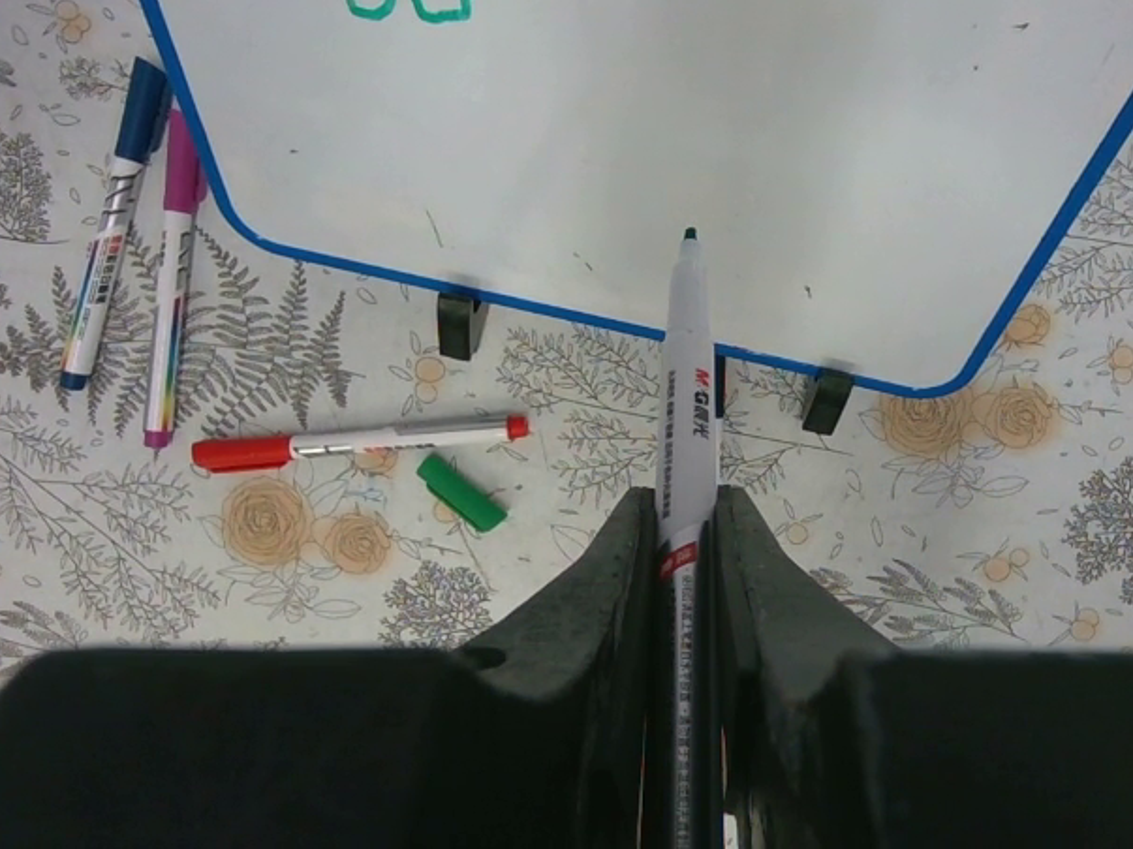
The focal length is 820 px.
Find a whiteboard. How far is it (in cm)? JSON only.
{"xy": [480, 111], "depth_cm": 26.1}
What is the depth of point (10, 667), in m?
0.35
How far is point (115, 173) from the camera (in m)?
0.34
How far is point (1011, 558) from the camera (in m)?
0.35
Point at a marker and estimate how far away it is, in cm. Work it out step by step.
Position in the image: (147, 83)
Endpoints: (75, 389), (154, 66)
Size in pixels = √((154 − 75)² + (389 − 66)²) = 333 px
Real size ≈ 13.9 cm
Distance from the camera = focal length × real size / size in pixels = 820 × 13.9 / 333 = 34.2 cm
